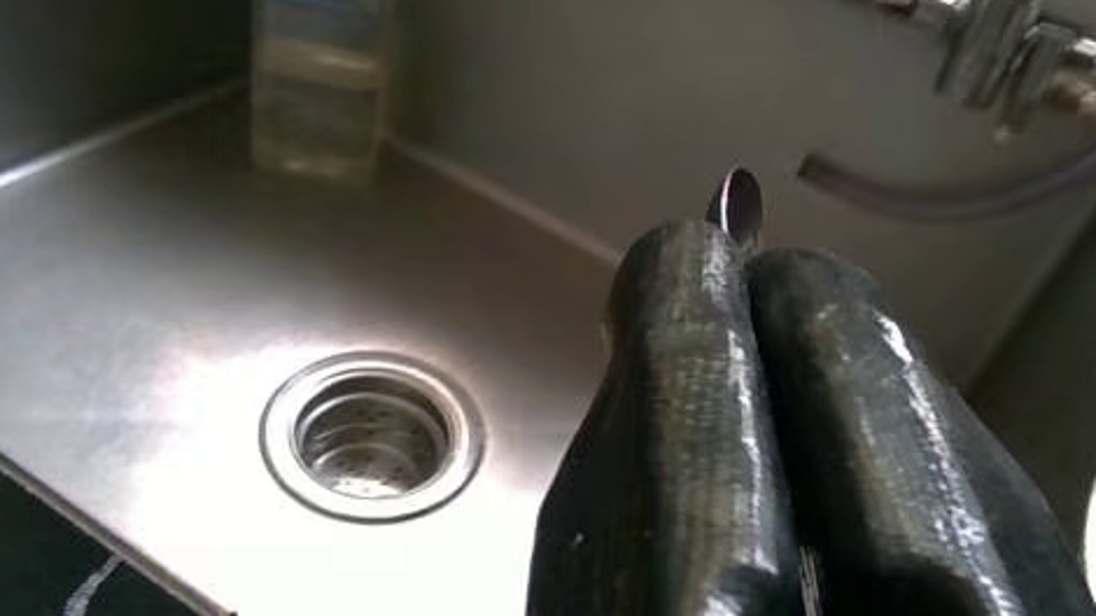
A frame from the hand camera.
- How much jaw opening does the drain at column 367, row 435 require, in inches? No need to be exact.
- 4 in.
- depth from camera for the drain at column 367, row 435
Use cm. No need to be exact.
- 47 cm.
